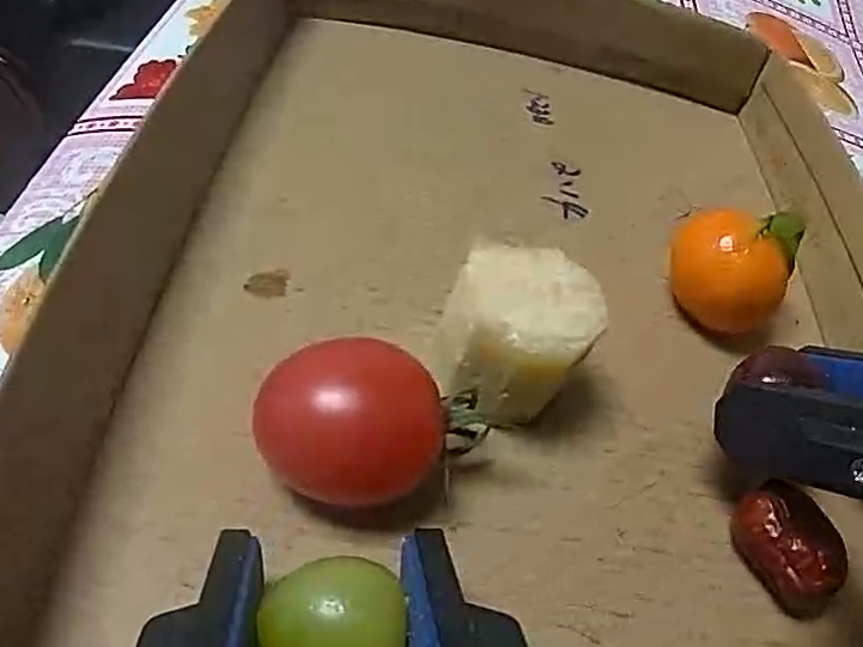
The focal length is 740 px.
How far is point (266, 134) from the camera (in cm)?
22.5
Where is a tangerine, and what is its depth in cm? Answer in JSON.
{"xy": [724, 284], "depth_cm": 16.9}
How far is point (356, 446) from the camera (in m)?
0.13
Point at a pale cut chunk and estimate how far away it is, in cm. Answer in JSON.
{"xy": [521, 331], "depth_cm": 13.9}
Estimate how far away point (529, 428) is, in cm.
16.2
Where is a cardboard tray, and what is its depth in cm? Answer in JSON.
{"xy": [175, 200], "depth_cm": 18.5}
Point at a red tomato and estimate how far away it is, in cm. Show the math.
Location: (348, 420)
Edge pixels: (274, 366), (429, 480)
Span in pixels = sqrt((429 - 274)^2 + (480 - 366)^2) = 192 px
True span ≈ 3.6 cm
Depth = focal length * true span / span in pixels = 740 * 3.6 / 192 = 13.9 cm
